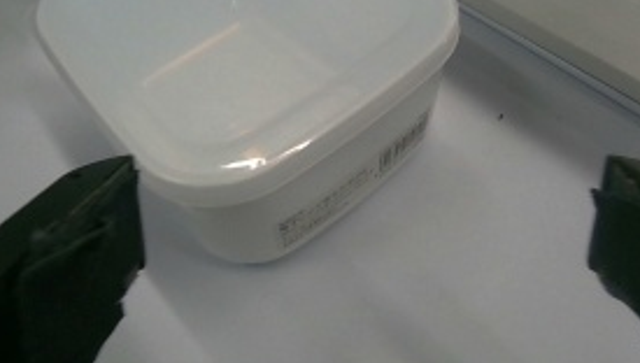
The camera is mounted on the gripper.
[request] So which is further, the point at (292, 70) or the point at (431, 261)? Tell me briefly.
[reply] I'd go with the point at (431, 261).
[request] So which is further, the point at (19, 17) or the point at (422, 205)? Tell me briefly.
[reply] I'd go with the point at (19, 17).
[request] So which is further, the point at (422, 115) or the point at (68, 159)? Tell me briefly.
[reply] I'd go with the point at (68, 159).
